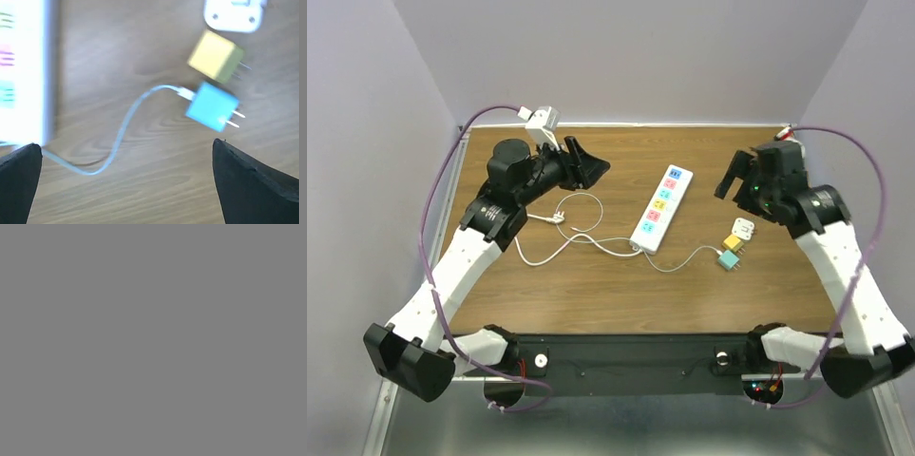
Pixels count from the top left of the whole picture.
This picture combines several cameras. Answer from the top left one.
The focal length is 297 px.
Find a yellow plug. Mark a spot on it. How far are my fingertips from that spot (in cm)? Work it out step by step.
Where the fingertips would meet: at (126, 149), depth ~ 14.9 cm
Yellow plug: at (216, 56), depth ~ 30.6 cm
Ahead = object depth - fingertip depth = 30.6 - 14.9 = 15.7 cm
Right of the fingertips ~ 8.9 cm
Down from the fingertips ~ -7.5 cm
Straight-line distance = sqrt(ahead**2 + right**2 + down**2) = sqrt(15.7**2 + 8.9**2 + (-7.5)**2) = 19.5 cm
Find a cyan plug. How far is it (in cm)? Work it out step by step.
Location: (214, 108)
Edges: (209, 126), (226, 92)
Size in pixels = sqrt((226 - 209)**2 + (126 - 92)**2) = 38 px
Real size ~ 4.1 cm
Distance = focal length * real size / size in pixels = 297 * 4.1 / 38 = 32.0 cm
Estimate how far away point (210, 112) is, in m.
0.321
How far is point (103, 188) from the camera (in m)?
0.393
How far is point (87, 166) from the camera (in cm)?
39.0
